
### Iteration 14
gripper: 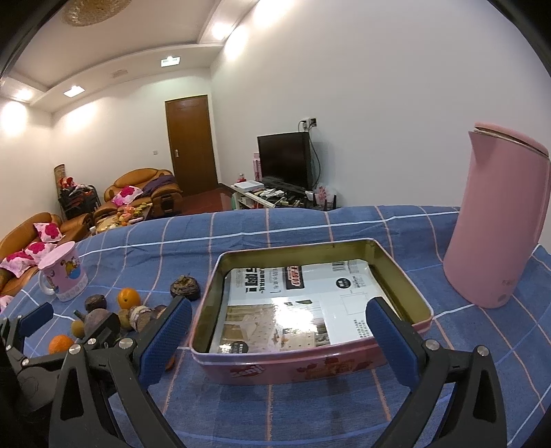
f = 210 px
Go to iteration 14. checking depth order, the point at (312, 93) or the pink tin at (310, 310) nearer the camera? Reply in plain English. Going with the pink tin at (310, 310).

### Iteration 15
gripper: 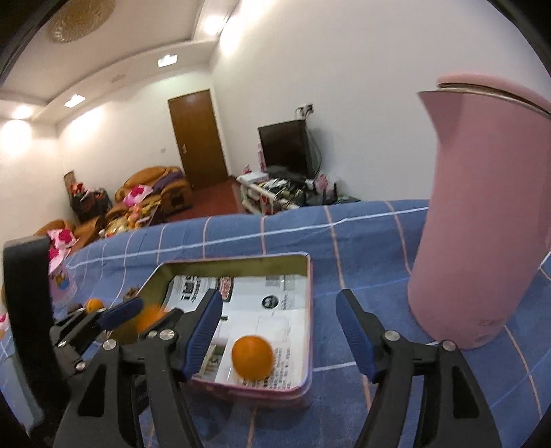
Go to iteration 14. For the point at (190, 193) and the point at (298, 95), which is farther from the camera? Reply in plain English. The point at (190, 193), it's more distant.
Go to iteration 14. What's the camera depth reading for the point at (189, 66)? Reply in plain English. It's roughly 2.99 m from the lens.
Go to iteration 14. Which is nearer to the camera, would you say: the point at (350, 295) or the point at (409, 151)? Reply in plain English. I'd say the point at (350, 295).
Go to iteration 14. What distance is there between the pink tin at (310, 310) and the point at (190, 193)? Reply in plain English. Straight line: 4.42 m.
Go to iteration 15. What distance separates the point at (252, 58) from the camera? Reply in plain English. Approximately 1.76 m.
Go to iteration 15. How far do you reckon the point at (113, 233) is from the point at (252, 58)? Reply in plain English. It's about 2.39 m.
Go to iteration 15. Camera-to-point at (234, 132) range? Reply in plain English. 3.28 m from the camera.
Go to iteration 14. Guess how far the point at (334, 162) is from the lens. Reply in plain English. The camera is 1.44 m from the point at (334, 162).
